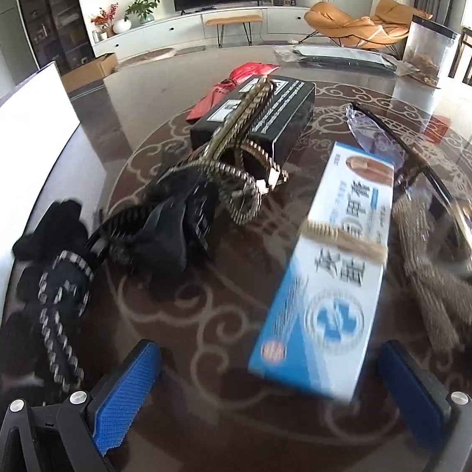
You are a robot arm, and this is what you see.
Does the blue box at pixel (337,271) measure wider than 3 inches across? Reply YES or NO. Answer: NO
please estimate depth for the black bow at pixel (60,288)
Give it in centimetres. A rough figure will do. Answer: 9 centimetres
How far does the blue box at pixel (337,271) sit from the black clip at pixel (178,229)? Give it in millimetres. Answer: 71 millimetres
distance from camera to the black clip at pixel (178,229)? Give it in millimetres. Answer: 108 millimetres
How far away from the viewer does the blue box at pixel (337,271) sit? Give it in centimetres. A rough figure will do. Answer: 10 centimetres
